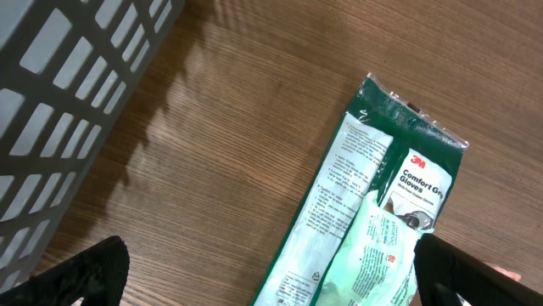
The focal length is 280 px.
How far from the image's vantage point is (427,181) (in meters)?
0.271

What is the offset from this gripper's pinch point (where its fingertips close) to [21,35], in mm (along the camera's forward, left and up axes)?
(6, 92, 78)

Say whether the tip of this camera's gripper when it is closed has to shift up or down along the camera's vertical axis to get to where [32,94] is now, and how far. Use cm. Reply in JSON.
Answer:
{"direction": "up", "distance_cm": 6.0}

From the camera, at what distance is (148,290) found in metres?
0.239

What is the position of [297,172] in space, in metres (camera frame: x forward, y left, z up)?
(0.267, -0.024, -0.018)

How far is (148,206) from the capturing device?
245 millimetres

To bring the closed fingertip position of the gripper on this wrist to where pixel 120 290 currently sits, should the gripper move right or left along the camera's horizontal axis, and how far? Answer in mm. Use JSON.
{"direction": "left", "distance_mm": 49}

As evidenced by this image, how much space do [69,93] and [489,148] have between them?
1.246 feet

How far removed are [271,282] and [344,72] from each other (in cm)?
21.4

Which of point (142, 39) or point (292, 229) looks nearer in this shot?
point (142, 39)

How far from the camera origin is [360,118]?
271mm

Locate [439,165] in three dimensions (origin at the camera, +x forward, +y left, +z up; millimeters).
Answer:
(277, -169, -11)

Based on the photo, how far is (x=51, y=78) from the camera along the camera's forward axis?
0.126 metres

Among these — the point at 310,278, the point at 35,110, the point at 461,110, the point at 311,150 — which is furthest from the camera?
the point at 461,110

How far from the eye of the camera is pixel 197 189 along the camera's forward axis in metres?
0.252

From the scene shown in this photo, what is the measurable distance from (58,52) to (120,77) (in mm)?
70

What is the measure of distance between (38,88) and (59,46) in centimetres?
2.1

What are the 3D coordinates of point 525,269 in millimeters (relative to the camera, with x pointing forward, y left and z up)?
(291, -270, -122)

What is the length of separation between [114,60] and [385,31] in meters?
0.265

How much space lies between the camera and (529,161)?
305mm

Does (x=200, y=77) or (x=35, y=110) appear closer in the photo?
(x=35, y=110)

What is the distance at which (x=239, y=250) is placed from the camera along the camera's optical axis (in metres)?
0.252

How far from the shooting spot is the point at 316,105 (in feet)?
0.907

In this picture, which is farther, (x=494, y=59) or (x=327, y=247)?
(x=494, y=59)

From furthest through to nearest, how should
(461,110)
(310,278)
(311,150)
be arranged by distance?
(461,110)
(311,150)
(310,278)

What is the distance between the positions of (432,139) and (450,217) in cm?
8.4

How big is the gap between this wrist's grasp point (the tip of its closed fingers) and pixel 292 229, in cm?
15.7
